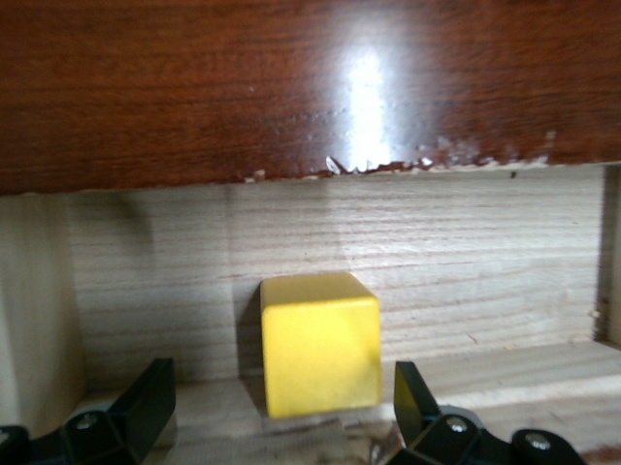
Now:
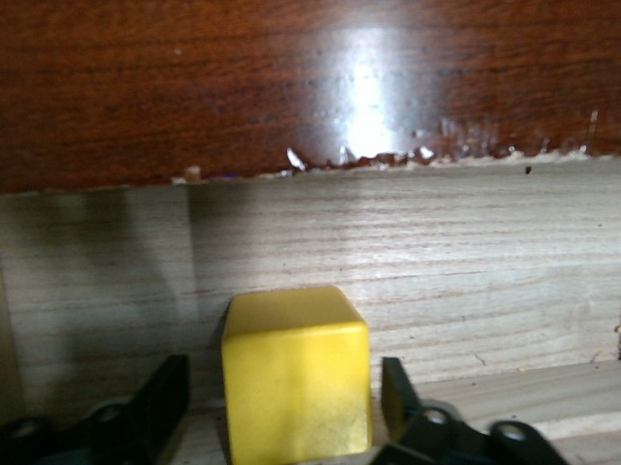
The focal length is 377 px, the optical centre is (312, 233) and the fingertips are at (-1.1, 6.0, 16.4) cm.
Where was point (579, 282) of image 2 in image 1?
[558, 272]
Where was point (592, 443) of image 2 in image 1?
[563, 404]
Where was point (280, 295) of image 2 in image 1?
[303, 280]
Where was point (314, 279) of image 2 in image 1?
[331, 266]
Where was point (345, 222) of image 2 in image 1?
[358, 218]
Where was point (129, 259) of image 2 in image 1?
[175, 247]
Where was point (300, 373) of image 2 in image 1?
[324, 337]
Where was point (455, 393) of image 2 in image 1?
[450, 366]
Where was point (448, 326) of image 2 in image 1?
[445, 309]
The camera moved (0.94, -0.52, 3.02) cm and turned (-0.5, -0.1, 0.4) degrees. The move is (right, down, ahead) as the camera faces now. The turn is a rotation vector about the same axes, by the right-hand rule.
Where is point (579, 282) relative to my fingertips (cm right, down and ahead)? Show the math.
Same point in image 1: (558, 272)
Lens distortion: small
Without the rotation = (558, 272) rotated by (0.5, 0.1, -0.4) degrees = (559, 267)
Disparity in x = 559 - 579 = -20 px
Pixels from centre = 559 - 312 = 247 px
Depth = (focal length × move right - pixels from centre × move ahead) / disparity = (377 × 0.94 - 247 × 3.02) / (-20) = (354.38 - 745.94) / (-20) = -391.56 / (-20) = 19.6 cm
Right of the camera ≈ 14.1 cm
Down from the camera ≈ 2.6 cm
Offset = (right, down, depth) - fingertips = (14.1, 2.6, 19.6) - (-1.1, 6.0, 16.4) = (15.2, -3.4, 3.2) cm
Would closing now pinch that exact spot? no
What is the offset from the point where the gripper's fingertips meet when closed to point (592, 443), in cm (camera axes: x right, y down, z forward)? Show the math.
Same point in image 1: (563, 404)
Lens distortion: small
Without the rotation = (563, 404) rotated by (0.5, 0.1, -0.4) degrees = (564, 398)
Disparity in y = 398 - 443 = -45 px
Pixels from centre = 398 - 233 = 165 px
Depth = (focal length × move down - pixels from centre × move ahead) / disparity = (377 × (-0.52) - 165 × 3.02) / (-45) = (-196.04 - 498.3) / (-45) = -694.34 / (-45) = 15.4 cm
Right of the camera = (x - centre x) × depth / focal length = (592 - 312) × 15.4 / 377 = 11.4 cm
Down from the camera = (y - centre y) × depth / focal length = (443 - 233) × 15.4 / 377 = 8.6 cm
Offset = (right, down, depth) - fingertips = (11.4, 8.6, 15.4) - (-1.1, 6.0, 16.4) = (12.5, 2.6, -1.0) cm
Would closing now pinch that exact spot? no
